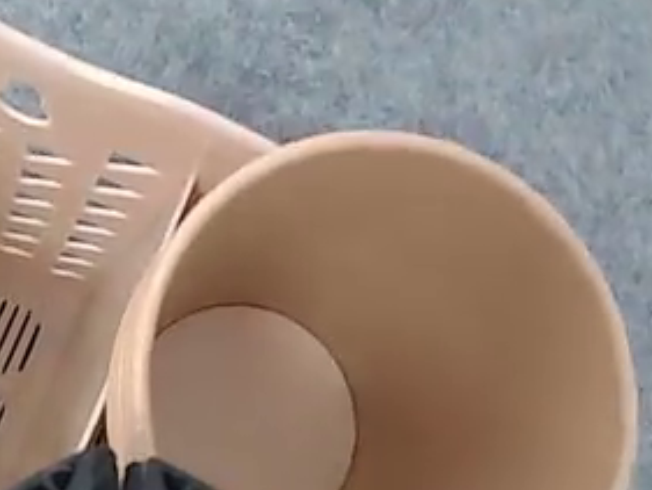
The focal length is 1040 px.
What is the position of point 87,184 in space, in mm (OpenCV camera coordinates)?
(-50, -13, 218)

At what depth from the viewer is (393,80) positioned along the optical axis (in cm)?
38.0

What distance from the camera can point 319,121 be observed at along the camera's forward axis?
1.200 feet

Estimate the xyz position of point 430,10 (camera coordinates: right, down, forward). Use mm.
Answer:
(37, -84, 393)

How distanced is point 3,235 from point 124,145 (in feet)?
0.30

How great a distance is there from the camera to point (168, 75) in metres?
0.35

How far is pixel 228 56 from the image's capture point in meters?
0.36

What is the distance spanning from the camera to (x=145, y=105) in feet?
0.58

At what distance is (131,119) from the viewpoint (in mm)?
184

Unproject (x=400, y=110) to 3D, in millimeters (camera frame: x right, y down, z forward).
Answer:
(26, -47, 378)

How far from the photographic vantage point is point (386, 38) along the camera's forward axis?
0.38 meters

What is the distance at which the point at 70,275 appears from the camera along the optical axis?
0.928 feet

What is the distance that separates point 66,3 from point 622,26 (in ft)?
0.69

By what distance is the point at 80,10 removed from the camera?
0.34 m

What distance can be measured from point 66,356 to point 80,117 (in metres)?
0.13
